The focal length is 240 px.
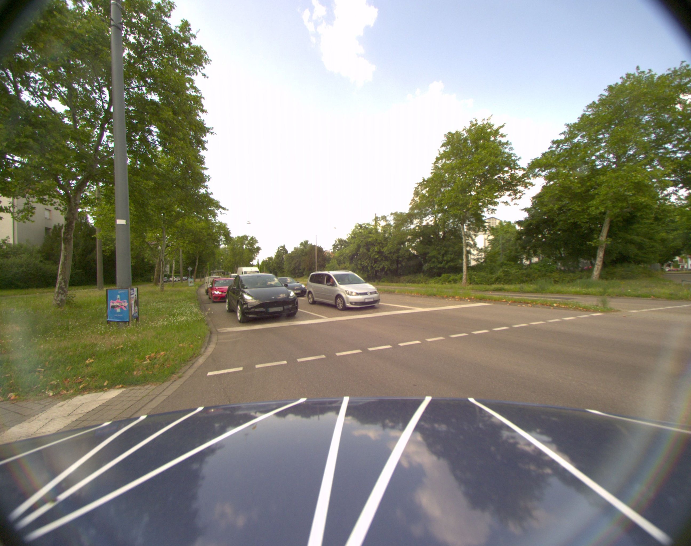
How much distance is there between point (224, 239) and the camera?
38.9m

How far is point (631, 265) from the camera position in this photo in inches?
978

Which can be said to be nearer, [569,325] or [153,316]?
[569,325]

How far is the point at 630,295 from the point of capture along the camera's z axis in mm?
13043

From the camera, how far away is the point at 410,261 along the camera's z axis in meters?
32.8

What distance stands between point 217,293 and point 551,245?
100 ft

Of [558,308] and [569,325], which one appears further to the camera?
[558,308]

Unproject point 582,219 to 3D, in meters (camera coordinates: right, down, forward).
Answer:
(20.35, -4.81, 20.94)

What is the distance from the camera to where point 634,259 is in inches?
975

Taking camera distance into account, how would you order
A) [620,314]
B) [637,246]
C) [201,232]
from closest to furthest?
[620,314], [637,246], [201,232]

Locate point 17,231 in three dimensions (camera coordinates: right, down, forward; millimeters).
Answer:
(-41962, -5664, 30946)

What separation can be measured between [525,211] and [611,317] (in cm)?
2591

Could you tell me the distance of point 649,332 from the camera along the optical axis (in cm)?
592

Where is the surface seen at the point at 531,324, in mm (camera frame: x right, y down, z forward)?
(5405, 1421, 7119)

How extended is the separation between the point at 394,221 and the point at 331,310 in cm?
2022

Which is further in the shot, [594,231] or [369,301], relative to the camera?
[594,231]

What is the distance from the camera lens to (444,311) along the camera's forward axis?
9627mm

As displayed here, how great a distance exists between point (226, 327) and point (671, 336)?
38.2 ft

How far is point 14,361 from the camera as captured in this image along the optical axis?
182 inches

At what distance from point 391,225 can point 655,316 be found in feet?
91.4

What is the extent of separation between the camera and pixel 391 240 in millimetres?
29800

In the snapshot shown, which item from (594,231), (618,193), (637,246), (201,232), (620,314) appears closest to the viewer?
(620,314)

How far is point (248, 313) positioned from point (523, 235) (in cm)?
3003
